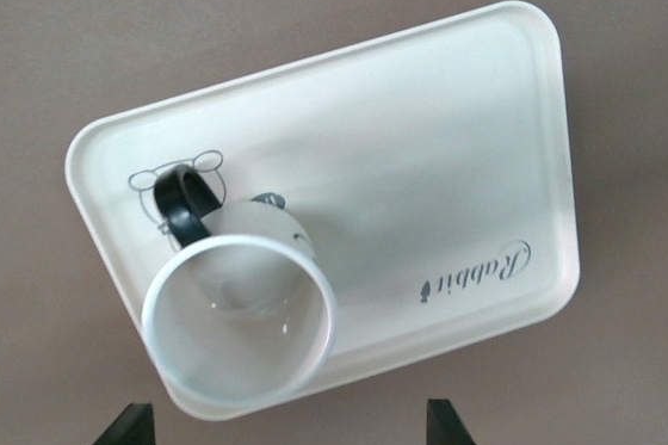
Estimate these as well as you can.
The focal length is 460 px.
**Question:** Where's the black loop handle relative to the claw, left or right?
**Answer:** Left

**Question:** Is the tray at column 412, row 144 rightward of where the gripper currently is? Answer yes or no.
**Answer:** Yes

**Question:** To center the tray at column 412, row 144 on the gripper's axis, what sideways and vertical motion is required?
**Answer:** Right: 6.8 centimeters / up: 10.9 centimeters

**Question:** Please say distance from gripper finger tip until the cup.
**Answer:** Around 15.7 centimeters

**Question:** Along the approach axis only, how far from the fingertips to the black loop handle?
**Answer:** Around 6.4 centimeters

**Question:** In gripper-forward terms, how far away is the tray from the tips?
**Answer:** Around 14.4 centimeters

